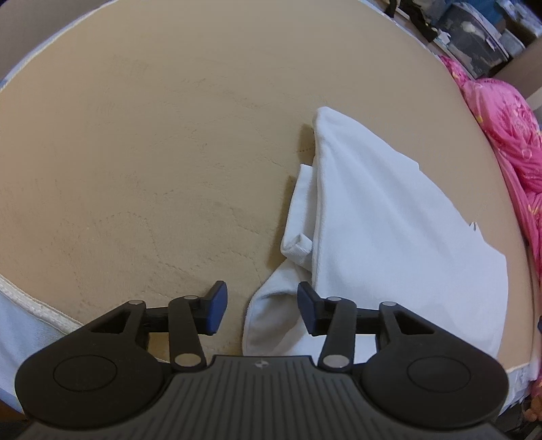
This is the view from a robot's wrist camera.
I want to know how far the point at (104,277) is from the camera.
Answer:
6.4 inches.
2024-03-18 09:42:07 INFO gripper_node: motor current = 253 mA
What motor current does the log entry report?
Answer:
The log entry reports a motor current of 253 mA.
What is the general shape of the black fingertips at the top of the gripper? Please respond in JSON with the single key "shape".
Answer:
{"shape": "rounded"}
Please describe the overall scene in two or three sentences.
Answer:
A pale, crumpled piece of fabric lies on a broad tan surface with a light-coloured border. The black jaws of a gripper extend into the view from the bottom edge. Bright pink fabric and some other items are partly visible at the upper right.
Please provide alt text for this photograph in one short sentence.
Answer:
A black robotic gripper is positioned beside a crumpled white cloth on a tan surface.
